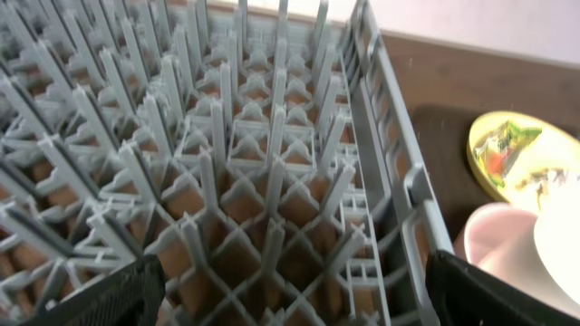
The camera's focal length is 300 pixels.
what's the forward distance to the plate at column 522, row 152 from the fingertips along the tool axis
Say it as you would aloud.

Twenty-eight centimetres.

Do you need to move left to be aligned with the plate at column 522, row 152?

No.

